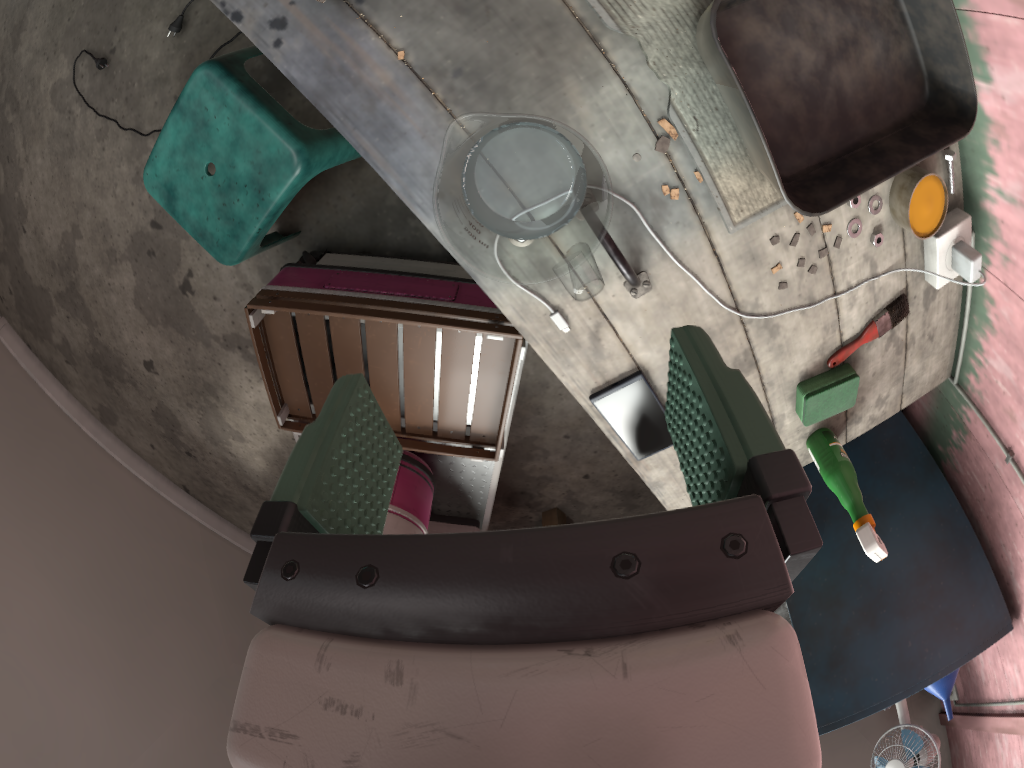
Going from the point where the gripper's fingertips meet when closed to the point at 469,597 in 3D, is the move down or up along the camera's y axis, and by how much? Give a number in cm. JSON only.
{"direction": "down", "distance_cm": 2.9}

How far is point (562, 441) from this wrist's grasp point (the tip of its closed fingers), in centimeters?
118.2

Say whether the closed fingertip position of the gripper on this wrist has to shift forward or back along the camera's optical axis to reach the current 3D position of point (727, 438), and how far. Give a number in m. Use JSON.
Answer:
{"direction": "back", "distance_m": 0.052}

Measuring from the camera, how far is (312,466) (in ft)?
0.32

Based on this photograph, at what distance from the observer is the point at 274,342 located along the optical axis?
732 mm

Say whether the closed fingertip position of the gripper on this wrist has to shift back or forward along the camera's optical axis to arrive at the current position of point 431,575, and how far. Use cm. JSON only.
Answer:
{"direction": "back", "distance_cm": 6.9}

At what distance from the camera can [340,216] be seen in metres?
0.83

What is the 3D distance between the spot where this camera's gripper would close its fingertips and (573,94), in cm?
28.6

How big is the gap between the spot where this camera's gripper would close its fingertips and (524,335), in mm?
311

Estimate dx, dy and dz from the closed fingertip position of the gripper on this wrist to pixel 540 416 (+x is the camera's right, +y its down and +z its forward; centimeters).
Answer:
(8.2, 9.2, 108.7)

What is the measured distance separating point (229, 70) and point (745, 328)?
0.84m

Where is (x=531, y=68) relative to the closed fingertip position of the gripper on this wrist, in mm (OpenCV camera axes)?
(13, -258, 134)

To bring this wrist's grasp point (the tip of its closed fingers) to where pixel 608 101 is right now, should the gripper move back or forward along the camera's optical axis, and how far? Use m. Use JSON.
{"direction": "forward", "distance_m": 0.149}

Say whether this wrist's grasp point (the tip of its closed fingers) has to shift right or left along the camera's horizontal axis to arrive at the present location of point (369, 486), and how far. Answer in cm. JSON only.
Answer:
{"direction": "left", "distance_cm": 4.6}

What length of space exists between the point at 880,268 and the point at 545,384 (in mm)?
878

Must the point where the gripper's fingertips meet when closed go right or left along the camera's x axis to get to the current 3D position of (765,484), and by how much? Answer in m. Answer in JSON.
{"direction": "right", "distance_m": 0.046}

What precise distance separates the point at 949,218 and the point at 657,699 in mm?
631

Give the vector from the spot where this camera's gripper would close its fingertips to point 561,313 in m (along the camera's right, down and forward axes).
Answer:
(0.048, -0.076, 0.287)

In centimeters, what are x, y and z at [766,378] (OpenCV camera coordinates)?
(33.1, -0.7, 46.7)

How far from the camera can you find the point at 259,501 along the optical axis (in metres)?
1.64
